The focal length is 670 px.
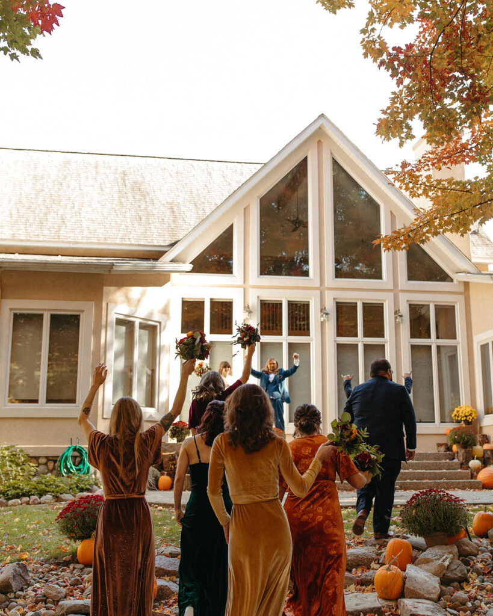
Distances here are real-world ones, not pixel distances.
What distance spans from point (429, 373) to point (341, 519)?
10026mm

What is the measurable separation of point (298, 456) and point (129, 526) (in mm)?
1129

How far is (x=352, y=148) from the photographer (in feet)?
45.5

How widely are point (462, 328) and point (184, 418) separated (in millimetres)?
5997

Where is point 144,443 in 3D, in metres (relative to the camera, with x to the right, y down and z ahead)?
(-0.56, 0.75, 3.71)

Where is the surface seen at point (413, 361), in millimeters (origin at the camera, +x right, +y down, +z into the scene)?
(3417, 1100, 13648)

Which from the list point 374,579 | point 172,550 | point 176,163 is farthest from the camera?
point 176,163

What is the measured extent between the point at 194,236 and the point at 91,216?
10.8 ft

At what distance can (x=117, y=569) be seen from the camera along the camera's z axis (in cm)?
362

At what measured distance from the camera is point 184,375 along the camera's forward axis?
13.0 feet

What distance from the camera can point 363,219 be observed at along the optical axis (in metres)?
14.0

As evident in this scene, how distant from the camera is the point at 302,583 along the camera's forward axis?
161 inches

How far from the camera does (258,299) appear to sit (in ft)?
43.7

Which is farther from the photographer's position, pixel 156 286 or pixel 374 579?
pixel 156 286

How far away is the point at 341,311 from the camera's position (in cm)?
1352

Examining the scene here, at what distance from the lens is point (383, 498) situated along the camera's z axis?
6227 millimetres

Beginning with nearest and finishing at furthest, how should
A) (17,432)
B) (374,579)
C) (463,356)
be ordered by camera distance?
(374,579)
(17,432)
(463,356)

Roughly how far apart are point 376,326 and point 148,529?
10410 mm

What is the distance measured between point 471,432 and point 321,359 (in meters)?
3.10

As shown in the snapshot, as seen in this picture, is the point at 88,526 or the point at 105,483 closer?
the point at 105,483

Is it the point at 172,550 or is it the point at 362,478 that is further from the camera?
the point at 172,550

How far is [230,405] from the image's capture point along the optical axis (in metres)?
3.48

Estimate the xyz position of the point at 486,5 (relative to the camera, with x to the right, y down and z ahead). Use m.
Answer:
(2.47, -3.11, 6.88)
